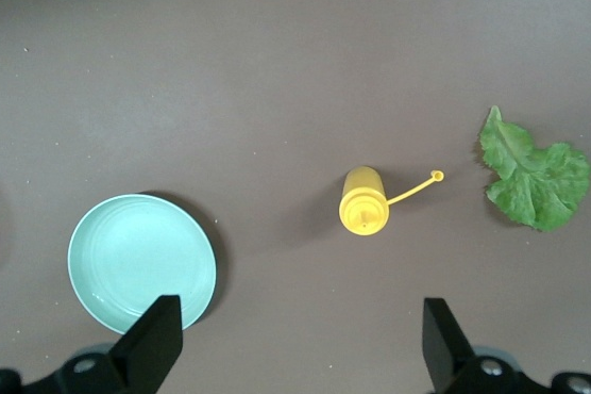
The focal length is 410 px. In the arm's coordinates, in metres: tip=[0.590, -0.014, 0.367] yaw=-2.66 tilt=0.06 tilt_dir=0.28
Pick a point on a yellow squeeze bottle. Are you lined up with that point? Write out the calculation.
Yellow squeeze bottle: at (361, 203)
Where the gripper would land: (340, 173)
Gap right in the image: about 0.026 m
Gap up in the image: about -0.007 m
Image right, in the arm's axes = (cos(yaw), sin(yaw)) = (cos(-2.66), sin(-2.66)) = (-0.886, -0.463)
Image up, in the arm's axes = (-sin(yaw), cos(yaw)) = (0.463, -0.886)
Move = gap right * image right + gap up * image up = 0.026 * (-0.886, -0.463) + (-0.007) * (0.463, -0.886) = (-0.026, -0.006) m
Goal = tip + move = (0.590, -0.014) + (-0.026, -0.006) = (0.564, -0.020) m
Distance to move = sqrt((-0.026)^2 + (-0.006)^2) = 0.027 m
Lined up (within 0.02 m)? 0.027 >= 0.02, so no
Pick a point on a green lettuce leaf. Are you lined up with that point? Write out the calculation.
Green lettuce leaf: at (534, 180)
Where the gripper would land: (340, 173)
Gap right in the image: about 0.242 m
Gap up in the image: about -0.009 m
Image right, in the arm's axes = (cos(yaw), sin(yaw)) = (cos(-2.66), sin(-2.66)) = (-0.886, -0.463)
Image up, in the arm's axes = (-sin(yaw), cos(yaw)) = (0.463, -0.886)
Move = gap right * image right + gap up * image up = 0.242 * (-0.886, -0.463) + (-0.009) * (0.463, -0.886) = (-0.219, -0.104) m
Goal = tip + move = (0.590, -0.014) + (-0.219, -0.104) = (0.371, -0.118) m
Distance to move = sqrt((-0.219)^2 + (-0.104)^2) = 0.242 m
Lined up (within 0.02 m)? 0.242 >= 0.02, so no
